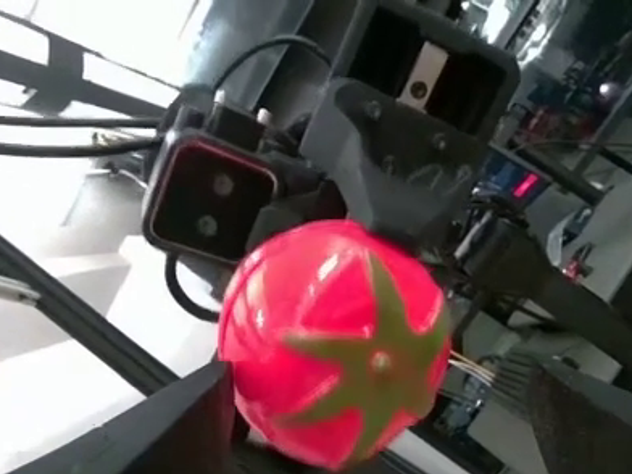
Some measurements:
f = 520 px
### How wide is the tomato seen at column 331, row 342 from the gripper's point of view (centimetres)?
Around 4.9 cm.

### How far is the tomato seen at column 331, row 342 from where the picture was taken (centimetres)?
Around 10.0 cm.

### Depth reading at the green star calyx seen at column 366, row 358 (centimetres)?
Around 10.1 cm.

